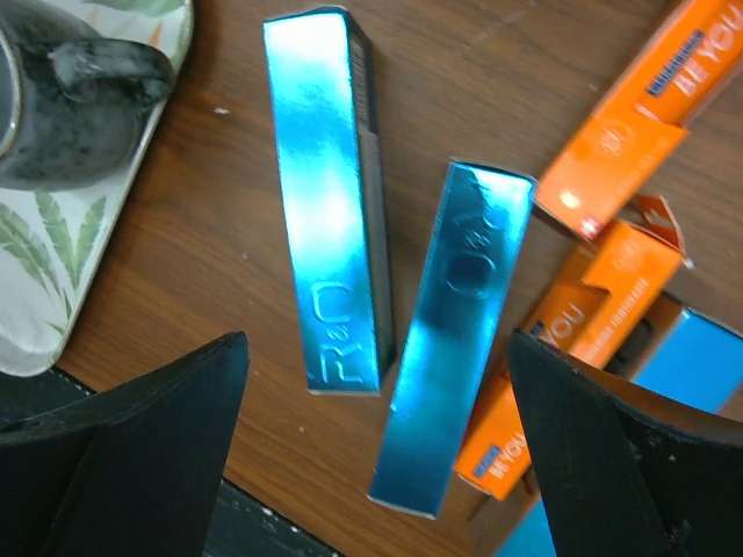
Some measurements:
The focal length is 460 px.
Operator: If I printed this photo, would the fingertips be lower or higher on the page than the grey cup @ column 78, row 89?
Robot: The fingertips are lower in the photo.
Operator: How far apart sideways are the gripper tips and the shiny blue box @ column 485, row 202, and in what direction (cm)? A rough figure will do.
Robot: Something like 5 cm to the right.
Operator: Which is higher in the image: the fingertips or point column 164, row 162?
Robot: Point column 164, row 162 is higher in the image.
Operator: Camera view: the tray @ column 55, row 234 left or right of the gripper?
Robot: The tray @ column 55, row 234? left.
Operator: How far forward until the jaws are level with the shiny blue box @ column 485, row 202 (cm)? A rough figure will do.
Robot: Around 8 cm forward.
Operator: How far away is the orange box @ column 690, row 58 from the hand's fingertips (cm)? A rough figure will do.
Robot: Looks like 19 cm.
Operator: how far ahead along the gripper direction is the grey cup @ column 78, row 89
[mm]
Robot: Something like 123 mm.
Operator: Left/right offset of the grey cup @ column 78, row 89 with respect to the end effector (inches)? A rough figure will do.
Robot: Should be 6 in to the left.
